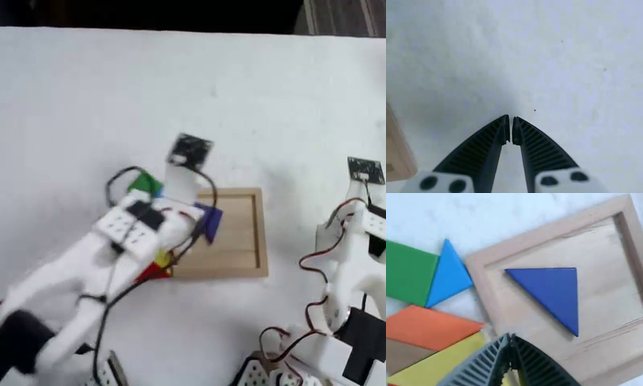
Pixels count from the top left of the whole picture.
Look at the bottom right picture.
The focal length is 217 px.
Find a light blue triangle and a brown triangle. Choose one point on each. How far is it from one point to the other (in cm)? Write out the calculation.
Light blue triangle: at (450, 275), depth ≈ 14.1 cm
Brown triangle: at (392, 353), depth ≈ 14.3 cm
Difference in the image plane ≈ 6.3 cm
Depth difference = 14.3 - 14.1 = 0.2 cm
Distance = √(difference in the image plane² + depth difference²) = √(6.3² + 0.2²) = 6.3 cm
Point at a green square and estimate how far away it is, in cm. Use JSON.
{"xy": [402, 271], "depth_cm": 13.9}
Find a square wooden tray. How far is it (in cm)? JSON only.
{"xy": [551, 232], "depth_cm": 15.2}
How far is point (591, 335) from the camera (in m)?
0.158
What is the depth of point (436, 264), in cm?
14.1
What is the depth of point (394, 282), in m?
0.139
